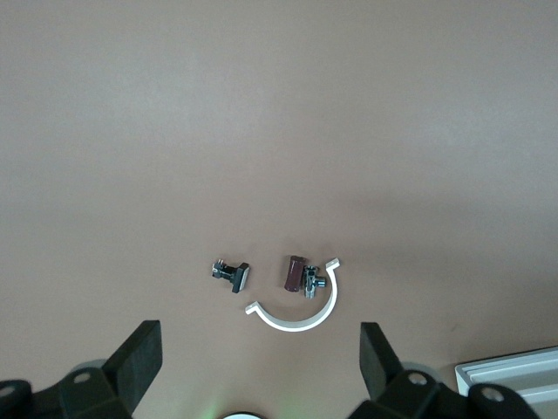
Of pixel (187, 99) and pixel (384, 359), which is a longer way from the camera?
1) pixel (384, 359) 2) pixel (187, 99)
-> 2
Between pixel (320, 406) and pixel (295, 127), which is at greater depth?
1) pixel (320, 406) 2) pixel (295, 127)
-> 1
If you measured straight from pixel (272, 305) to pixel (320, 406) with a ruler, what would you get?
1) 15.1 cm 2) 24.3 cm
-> 2
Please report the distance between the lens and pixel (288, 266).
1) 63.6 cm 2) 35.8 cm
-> 1
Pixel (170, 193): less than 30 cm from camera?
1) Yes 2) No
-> 2
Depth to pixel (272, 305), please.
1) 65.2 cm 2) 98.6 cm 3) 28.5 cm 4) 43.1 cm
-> 1
